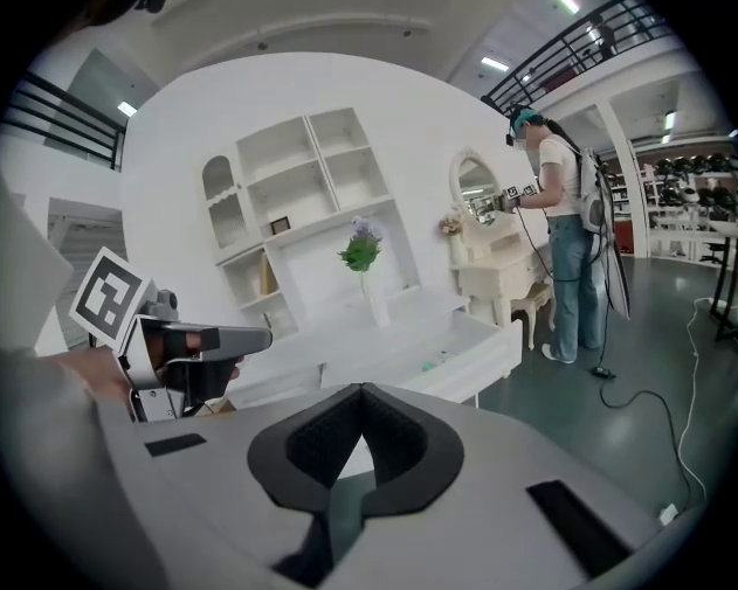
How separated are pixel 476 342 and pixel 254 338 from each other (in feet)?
2.099

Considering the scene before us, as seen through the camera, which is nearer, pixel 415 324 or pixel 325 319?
pixel 415 324

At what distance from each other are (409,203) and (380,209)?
25.6 centimetres

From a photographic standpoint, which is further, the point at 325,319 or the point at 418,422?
the point at 325,319

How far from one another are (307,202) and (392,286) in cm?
76.0

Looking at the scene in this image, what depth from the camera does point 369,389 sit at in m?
0.097

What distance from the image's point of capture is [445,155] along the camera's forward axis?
1.095m

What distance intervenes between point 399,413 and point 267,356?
0.845m

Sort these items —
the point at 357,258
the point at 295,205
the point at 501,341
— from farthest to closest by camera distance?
1. the point at 295,205
2. the point at 357,258
3. the point at 501,341

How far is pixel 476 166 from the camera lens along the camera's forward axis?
117.6 cm

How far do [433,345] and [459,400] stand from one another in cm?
26.4

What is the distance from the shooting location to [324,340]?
0.712 metres

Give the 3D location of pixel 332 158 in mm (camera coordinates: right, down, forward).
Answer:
(-187, -713, 776)

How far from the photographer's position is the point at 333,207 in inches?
33.03

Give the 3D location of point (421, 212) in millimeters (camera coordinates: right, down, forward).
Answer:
(366, -578, 1138)

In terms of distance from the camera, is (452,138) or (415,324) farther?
(452,138)

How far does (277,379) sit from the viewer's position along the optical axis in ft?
1.742

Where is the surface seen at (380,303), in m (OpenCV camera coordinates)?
(0.041, 0.029, 0.623)

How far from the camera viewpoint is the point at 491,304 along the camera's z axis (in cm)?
135.3

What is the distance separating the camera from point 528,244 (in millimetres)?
1019

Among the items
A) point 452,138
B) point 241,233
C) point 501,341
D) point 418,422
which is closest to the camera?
point 418,422

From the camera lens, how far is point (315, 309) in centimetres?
109.9

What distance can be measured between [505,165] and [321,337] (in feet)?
6.918
